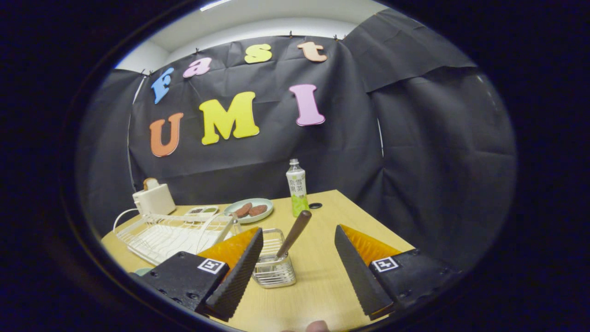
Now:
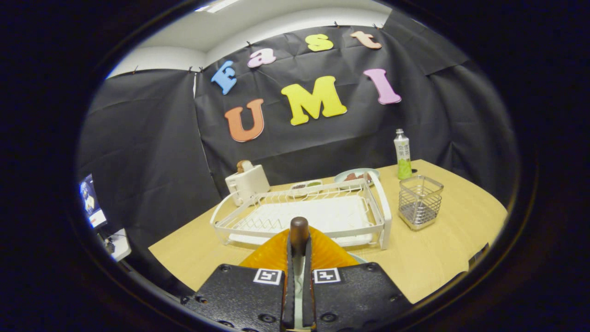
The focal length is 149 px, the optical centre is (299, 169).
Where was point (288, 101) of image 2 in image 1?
[203, 117]
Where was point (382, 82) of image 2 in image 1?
[307, 100]
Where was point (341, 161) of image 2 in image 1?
[247, 187]
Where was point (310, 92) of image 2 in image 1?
[226, 109]
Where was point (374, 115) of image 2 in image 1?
[289, 138]
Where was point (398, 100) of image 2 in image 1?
[320, 121]
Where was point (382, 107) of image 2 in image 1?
[300, 129]
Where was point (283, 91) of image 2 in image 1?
[200, 106]
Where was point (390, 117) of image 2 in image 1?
[309, 141]
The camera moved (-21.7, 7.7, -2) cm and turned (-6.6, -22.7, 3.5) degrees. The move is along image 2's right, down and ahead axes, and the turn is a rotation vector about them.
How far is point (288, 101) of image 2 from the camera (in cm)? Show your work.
Match in image 1: (203, 117)
Lens distortion: too large to triangulate
Estimated depth ≈ 83.5 cm
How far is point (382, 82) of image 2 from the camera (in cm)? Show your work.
Match in image 1: (307, 100)
Lens distortion: too large to triangulate
Estimated depth ≈ 66.4 cm
